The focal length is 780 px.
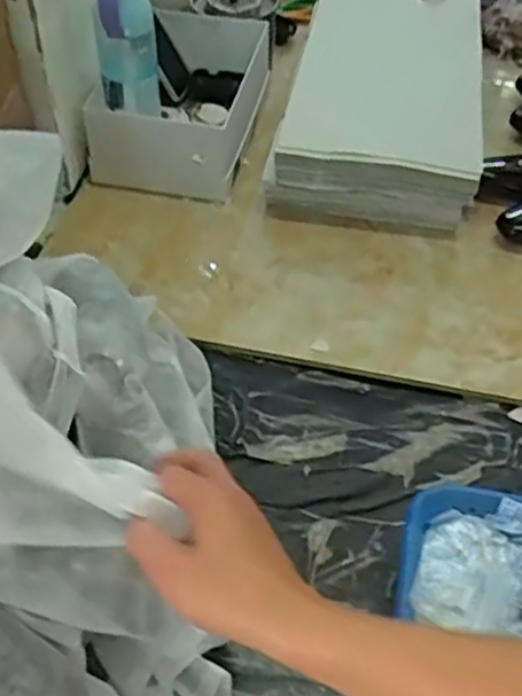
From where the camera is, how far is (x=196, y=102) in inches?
50.69

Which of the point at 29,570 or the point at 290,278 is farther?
the point at 290,278

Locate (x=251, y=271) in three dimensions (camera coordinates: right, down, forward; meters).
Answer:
(-0.012, -0.100, 1.016)

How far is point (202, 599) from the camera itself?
1.430 ft

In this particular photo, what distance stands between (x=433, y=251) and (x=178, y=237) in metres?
0.347

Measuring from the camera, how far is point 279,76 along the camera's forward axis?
136.1cm

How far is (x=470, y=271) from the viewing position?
1053 millimetres

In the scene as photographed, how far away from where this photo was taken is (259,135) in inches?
49.77

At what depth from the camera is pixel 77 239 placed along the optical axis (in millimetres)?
1070

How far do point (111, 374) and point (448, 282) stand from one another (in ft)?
1.875

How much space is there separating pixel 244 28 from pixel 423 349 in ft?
2.069

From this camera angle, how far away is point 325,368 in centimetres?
92.2

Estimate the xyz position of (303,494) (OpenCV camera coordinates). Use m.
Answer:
(0.045, 0.157, 0.832)

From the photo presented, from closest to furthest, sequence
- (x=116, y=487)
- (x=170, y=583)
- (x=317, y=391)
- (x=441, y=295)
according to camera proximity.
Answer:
1. (x=170, y=583)
2. (x=116, y=487)
3. (x=317, y=391)
4. (x=441, y=295)

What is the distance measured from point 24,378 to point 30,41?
546mm

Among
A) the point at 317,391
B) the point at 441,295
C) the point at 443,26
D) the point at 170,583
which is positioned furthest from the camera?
the point at 443,26

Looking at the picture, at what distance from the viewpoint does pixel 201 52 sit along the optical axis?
4.239 ft

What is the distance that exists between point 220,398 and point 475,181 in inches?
17.42

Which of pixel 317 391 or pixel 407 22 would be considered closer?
pixel 317 391

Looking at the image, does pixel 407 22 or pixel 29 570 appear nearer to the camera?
pixel 29 570

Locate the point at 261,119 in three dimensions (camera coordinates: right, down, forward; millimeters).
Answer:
(0, -374, 1275)

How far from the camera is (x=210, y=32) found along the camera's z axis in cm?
126.3

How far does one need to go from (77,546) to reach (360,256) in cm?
67.2
